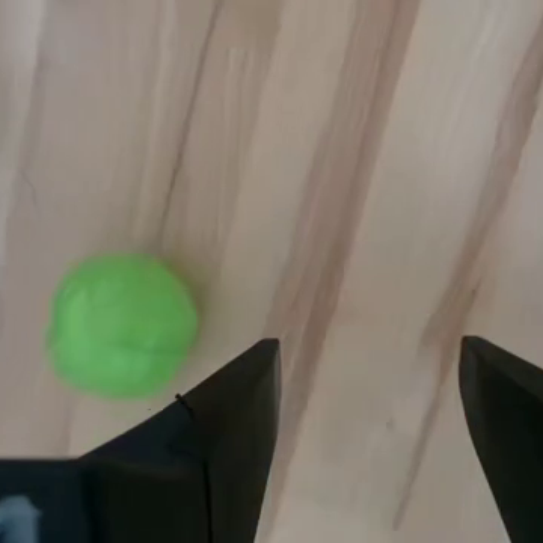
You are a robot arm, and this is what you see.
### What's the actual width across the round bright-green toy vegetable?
Approximately 1.8 inches

